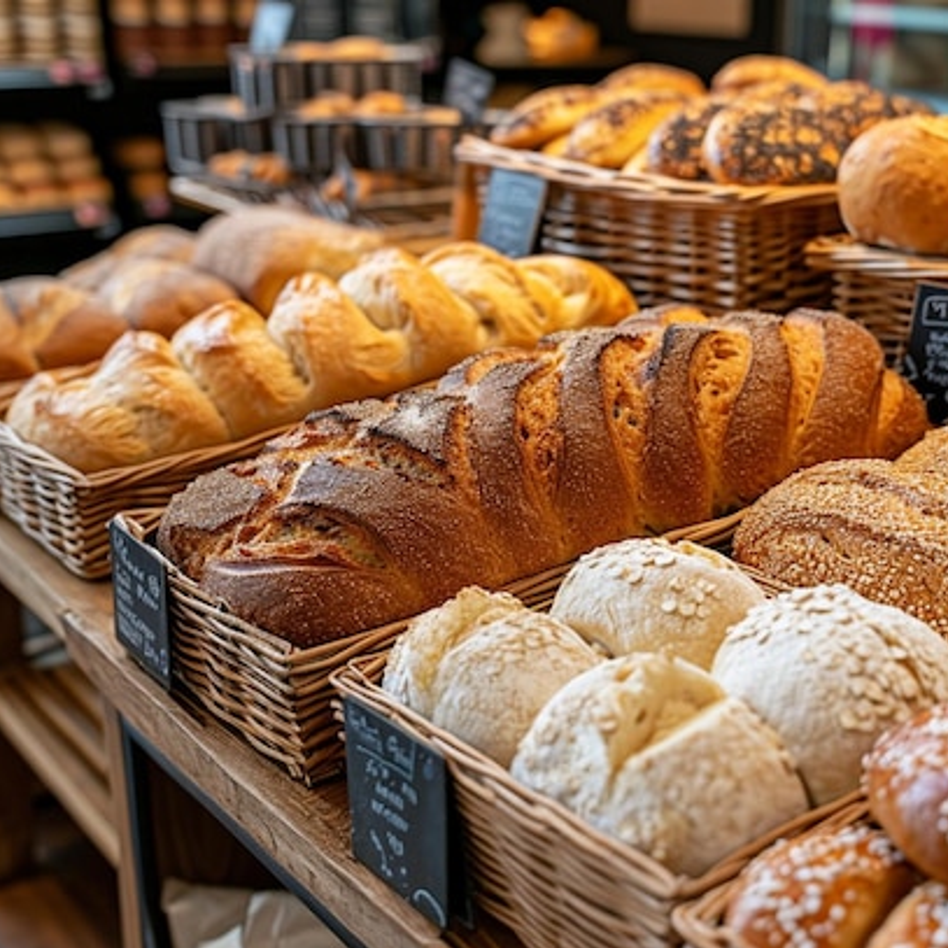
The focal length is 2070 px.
Which has more distance from the camera: pixel (807, 359) or the price label holder at (404, 816)? Format: JSON

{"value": "pixel (807, 359)"}

how far is the white-dusted bun at (662, 762) from pixel (597, 772) in real life
Give it in mm. Roughly is fine. Format: JSON

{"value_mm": 27}

Which one is closer to the lens, the white-dusted bun at (662, 762) or the large crusty loaf at (532, 464), in this image? Format: JSON

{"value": "white-dusted bun"}

Can you tell if pixel (597, 772) is more than 400 mm away from the camera? Format: JSON

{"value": true}

Pixel (555, 369) and pixel (762, 294): how much farther off is the second one in mm? Roughly is fine. Format: JSON

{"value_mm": 201}

